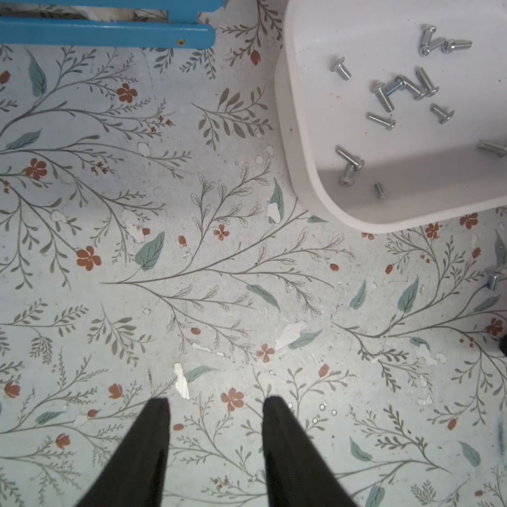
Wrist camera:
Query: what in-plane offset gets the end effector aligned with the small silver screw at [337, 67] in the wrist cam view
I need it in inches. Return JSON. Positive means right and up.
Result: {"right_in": 3.7, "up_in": 4.3}
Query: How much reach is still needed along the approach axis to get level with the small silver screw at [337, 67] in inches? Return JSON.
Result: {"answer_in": 8.2}
